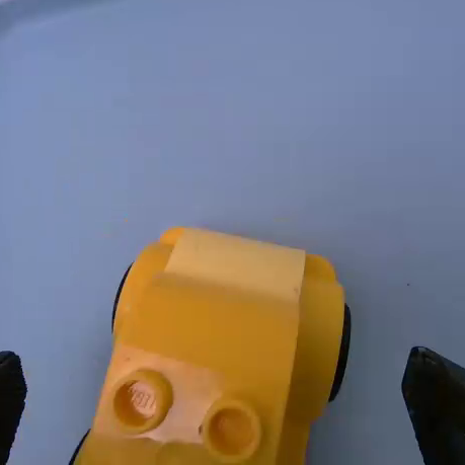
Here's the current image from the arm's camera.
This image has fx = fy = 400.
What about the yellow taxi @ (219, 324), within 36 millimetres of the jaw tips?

yes

